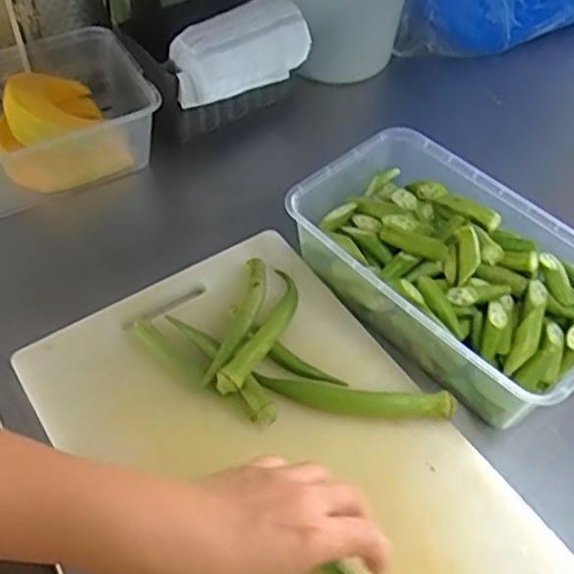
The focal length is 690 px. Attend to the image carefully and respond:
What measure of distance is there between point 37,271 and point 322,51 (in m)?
0.38

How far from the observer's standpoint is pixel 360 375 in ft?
1.74

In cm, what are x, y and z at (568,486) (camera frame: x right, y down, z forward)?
(19.9, 14.1, 50.1)

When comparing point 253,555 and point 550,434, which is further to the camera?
point 550,434

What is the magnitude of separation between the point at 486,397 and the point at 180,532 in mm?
273

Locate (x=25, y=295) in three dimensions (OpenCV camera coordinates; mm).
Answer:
(-271, 9, 704)

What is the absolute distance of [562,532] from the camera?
0.48 meters

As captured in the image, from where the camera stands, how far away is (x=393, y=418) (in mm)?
499

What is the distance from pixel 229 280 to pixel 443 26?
45.3 cm

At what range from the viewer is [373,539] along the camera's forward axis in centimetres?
38.4

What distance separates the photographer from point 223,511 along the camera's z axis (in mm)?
353

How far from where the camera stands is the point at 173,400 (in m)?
0.50

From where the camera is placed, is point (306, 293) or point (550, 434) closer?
point (550, 434)

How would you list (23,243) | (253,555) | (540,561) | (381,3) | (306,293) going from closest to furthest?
(253,555), (540,561), (306,293), (23,243), (381,3)

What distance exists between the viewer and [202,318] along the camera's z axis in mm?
557

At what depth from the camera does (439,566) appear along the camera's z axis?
0.45 metres

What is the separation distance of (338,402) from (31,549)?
24.0 centimetres

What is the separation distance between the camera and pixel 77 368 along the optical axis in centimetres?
51.1

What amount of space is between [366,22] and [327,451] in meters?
0.47

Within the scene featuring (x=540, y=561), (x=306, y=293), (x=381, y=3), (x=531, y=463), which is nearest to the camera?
(x=540, y=561)

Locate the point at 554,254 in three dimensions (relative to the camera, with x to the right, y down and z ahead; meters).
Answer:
(0.213, -0.027, 0.557)

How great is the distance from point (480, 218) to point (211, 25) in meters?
0.30

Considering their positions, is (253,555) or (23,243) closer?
(253,555)
